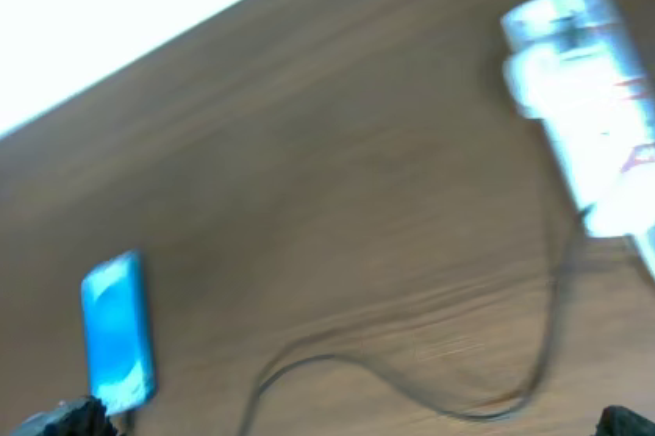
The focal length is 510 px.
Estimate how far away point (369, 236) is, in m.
0.46
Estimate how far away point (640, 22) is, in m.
0.42
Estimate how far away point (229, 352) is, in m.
0.49
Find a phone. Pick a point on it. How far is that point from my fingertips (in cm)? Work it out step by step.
Where the fingertips would meet: pixel (354, 427), depth ≈ 9.5 cm
Phone: pixel (118, 341), depth ≈ 53.0 cm
Forward = object depth − fingertip depth = 53.0 − 9.5 = 43.5 cm
Right of the fingertips ≈ -24.9 cm
Down from the fingertips ≈ 7.1 cm
Distance = √(forward² + right² + down²) = √(43.5² + (-24.9)² + 7.1²) = 50.6 cm
